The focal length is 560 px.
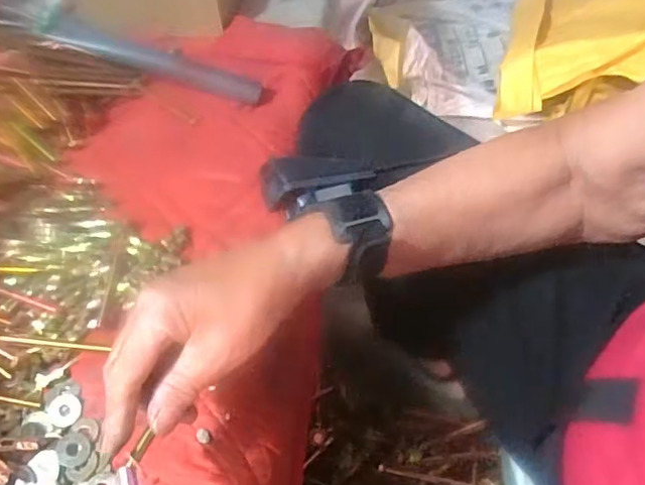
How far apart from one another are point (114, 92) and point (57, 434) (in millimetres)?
373

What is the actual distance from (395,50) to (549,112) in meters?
0.331

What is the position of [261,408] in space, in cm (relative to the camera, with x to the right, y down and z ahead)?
(-4.3, 11.7, 39.0)

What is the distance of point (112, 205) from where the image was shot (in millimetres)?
508

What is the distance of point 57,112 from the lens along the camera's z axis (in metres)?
0.559

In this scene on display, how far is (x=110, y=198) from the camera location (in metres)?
0.514

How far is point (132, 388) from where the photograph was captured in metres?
0.282

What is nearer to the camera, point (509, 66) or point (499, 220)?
point (499, 220)

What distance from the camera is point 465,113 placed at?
1236 millimetres

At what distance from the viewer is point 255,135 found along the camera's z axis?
21.45 inches

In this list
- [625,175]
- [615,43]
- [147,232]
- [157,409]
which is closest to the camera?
[157,409]

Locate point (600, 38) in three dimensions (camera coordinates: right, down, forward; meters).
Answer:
(0.486, -0.357, 1.061)

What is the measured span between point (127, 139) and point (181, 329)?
33.5 centimetres

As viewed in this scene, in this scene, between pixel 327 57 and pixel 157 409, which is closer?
pixel 157 409

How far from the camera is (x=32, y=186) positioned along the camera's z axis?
520mm

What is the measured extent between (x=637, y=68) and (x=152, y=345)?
3.543 ft

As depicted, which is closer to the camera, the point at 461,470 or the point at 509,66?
the point at 461,470

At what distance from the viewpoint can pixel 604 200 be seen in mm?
353

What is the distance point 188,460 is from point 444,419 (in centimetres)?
47.0

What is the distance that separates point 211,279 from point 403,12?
1.255 meters

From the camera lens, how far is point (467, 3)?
140.7cm

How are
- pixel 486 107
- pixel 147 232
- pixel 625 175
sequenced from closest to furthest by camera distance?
pixel 625 175, pixel 147 232, pixel 486 107

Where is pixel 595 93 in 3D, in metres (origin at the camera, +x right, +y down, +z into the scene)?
(0.524, -0.287, 1.160)
